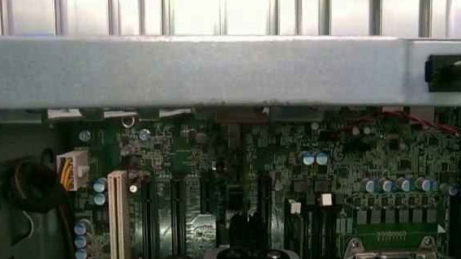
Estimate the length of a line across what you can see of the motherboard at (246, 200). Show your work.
Actual size ≈ 27.5 cm
Endpoints: (73, 200), (450, 202)
Apparent size = √((450 - 73)² + (202 - 200)²) = 377 px
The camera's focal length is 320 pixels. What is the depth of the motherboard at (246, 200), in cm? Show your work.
Distance = focal length × actual size / apparent size = 320 × 27.5 / 377 = 23.3 cm
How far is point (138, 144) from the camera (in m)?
0.225
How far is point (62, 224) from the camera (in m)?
0.218
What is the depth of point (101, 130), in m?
0.223
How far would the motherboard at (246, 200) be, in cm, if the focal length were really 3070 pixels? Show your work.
Distance = focal length × actual size / apparent size = 3070 × 27.5 / 377 = 223.9 cm
